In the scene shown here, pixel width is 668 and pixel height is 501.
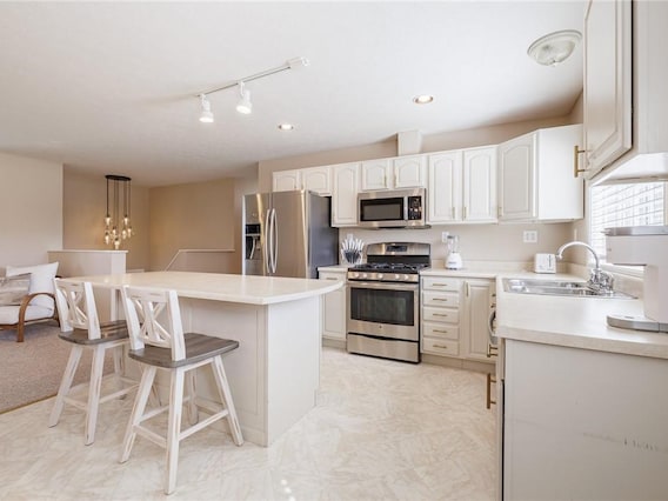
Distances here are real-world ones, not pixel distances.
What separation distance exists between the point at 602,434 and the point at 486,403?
165 cm

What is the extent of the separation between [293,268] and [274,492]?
245 cm

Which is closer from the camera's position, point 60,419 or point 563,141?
point 60,419

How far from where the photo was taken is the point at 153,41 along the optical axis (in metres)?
2.13

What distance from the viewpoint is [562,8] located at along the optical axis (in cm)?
177

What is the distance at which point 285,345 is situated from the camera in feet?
6.61

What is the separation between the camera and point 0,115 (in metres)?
3.39

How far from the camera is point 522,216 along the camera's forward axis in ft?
9.46

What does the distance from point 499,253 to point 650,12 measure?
9.44ft

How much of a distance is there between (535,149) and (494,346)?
1.70 m

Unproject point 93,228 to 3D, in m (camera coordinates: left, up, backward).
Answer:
(4.90, 0.45, -6.87)

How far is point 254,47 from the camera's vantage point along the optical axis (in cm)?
217

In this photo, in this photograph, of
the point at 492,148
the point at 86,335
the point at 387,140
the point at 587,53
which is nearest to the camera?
the point at 587,53

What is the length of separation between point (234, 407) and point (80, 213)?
6.66 meters

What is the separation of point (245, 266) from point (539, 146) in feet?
10.8

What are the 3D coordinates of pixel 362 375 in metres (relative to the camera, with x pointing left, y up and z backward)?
(-0.25, -1.10, -2.92)

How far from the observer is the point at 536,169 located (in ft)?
9.07

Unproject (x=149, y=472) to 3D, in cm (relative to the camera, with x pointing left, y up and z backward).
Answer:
(90, -109, -165)

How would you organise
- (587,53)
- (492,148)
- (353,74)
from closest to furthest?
(587,53), (353,74), (492,148)

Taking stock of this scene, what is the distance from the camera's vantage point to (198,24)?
196 centimetres

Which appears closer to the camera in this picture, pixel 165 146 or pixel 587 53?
pixel 587 53

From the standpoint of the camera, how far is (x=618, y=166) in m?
1.06

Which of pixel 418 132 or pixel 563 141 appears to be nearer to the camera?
pixel 563 141
